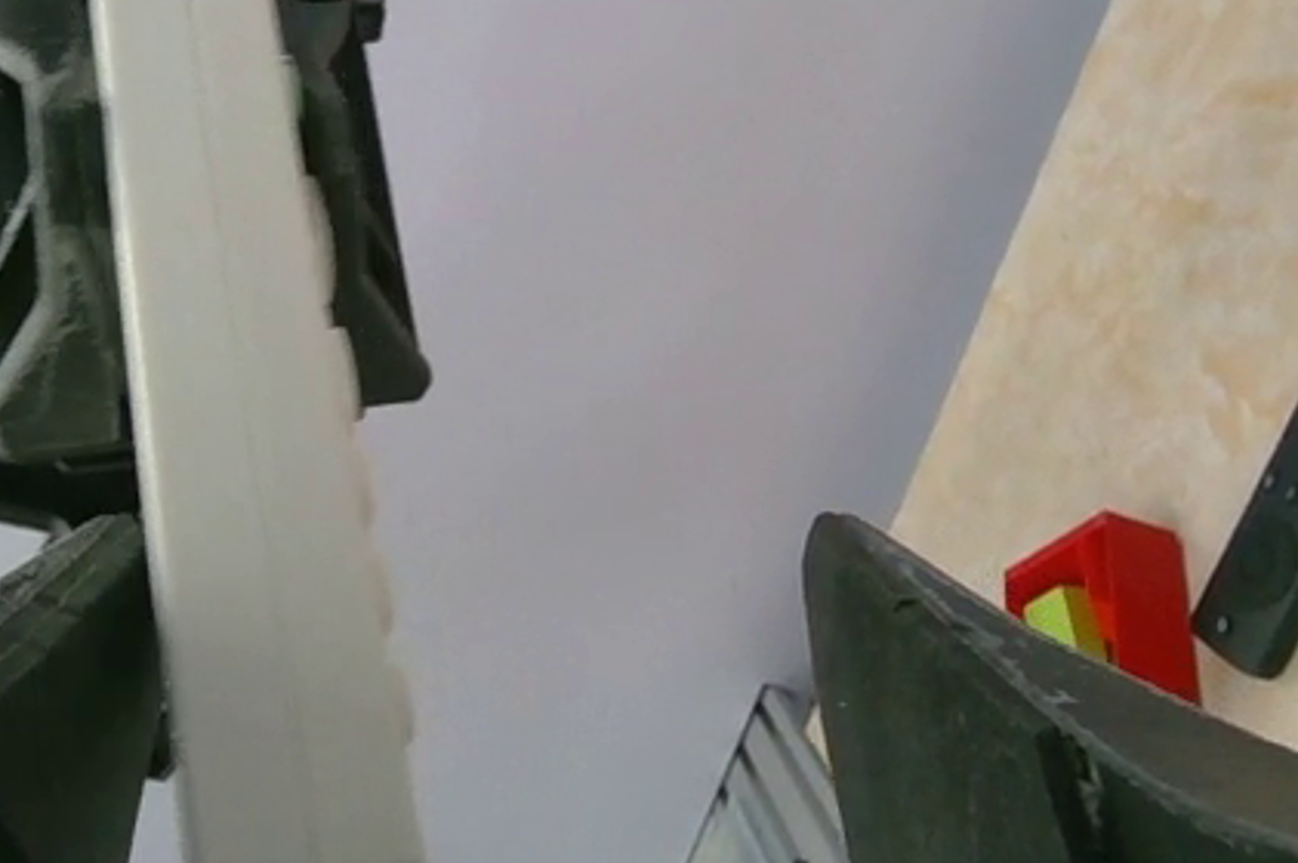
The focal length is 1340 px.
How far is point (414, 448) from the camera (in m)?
0.750
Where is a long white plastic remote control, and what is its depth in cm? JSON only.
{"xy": [300, 833], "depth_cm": 10.7}
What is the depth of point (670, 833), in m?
0.822
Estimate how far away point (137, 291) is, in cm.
12.9
